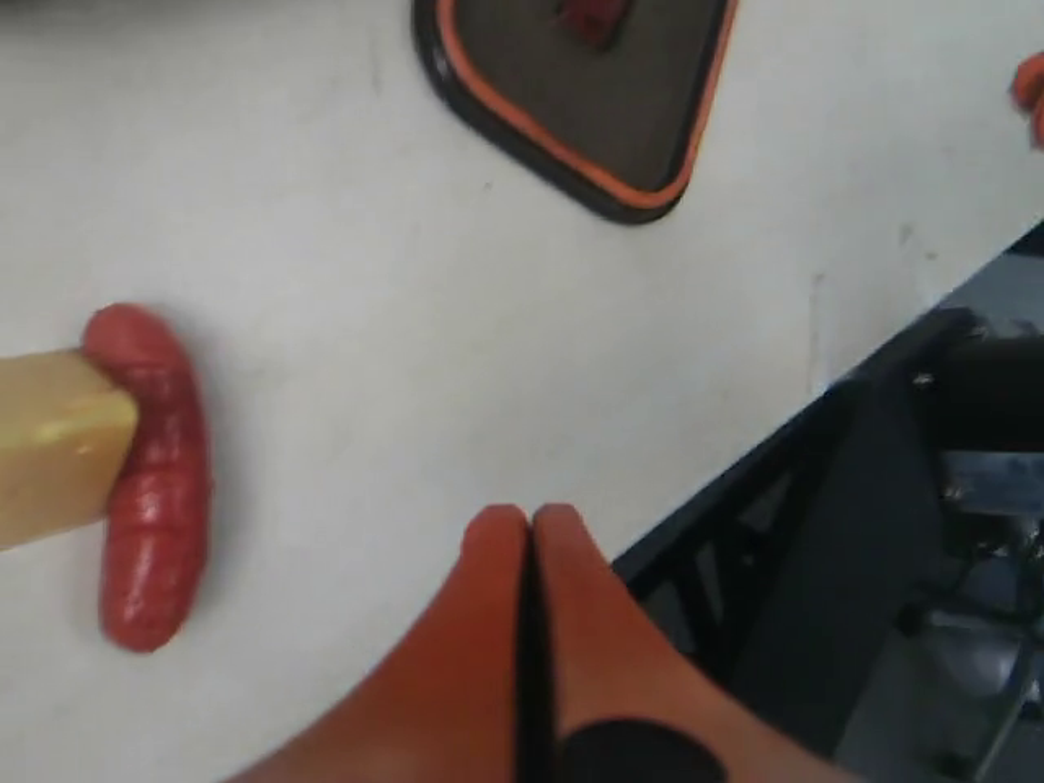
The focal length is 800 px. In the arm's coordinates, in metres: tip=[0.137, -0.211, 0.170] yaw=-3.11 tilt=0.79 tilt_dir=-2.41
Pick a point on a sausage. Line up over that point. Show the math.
Sausage: pixel (157, 534)
Spot straight below the gripper: (217, 509)
Gap right in the image: about -0.017 m
Gap up in the image: about -0.005 m
Image right, in the arm's axes = (cos(yaw), sin(yaw)) = (cos(-3.11), sin(-3.11)) = (-1.000, -0.032)
Image up, in the arm's axes = (-sin(yaw), cos(yaw)) = (0.032, -1.000)
Move = gap right * image right + gap up * image up = -0.017 * (-1.000, -0.032) + (-0.005) * (0.032, -1.000) = (0.017, 0.006) m
New position = tip + move = (0.137, -0.211) + (0.017, 0.006) = (0.154, -0.205) m
Distance to move = sqrt(0.017^2 + 0.006^2) = 0.018 m
Lined up before the move (within 0.02 m)? 0.018 < 0.02, so yes
